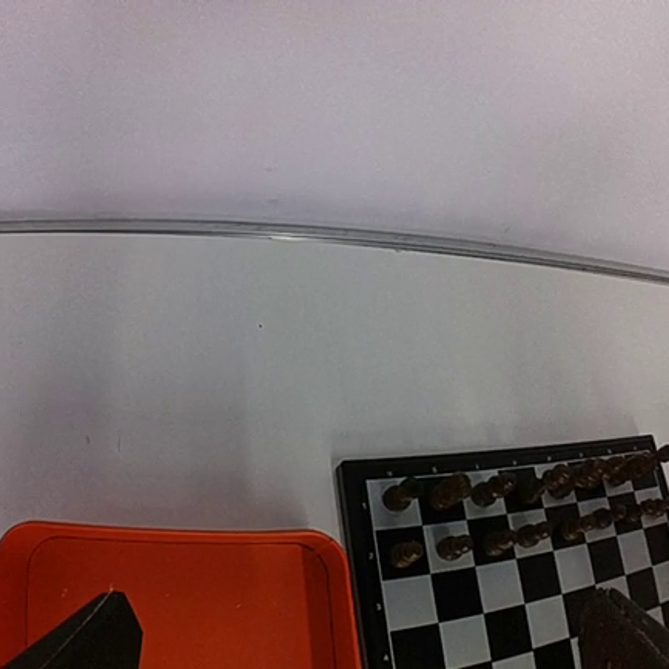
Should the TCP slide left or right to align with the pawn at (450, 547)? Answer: From the hand's current position, the pawn at (450, 547) is to the right.
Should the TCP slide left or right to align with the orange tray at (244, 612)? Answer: From the hand's current position, the orange tray is to the left.
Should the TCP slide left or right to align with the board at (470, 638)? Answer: From the hand's current position, the board is to the right.
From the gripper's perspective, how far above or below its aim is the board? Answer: Aligning the fingers with the board, as seen in the wrist camera, takes a vertical move of 19.3 cm down.
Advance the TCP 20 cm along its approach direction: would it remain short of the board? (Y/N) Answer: N.
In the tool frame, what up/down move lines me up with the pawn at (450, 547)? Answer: The up/down move of the end effector in its own frame that lines it up with the pawn at (450, 547) is 14.5 cm down.
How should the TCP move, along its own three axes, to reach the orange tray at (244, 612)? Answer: The hand-frame displacement from the fingertips to the orange tray at (244, 612) is 6.7 cm left, 16.4 cm down and 12.7 cm forward.
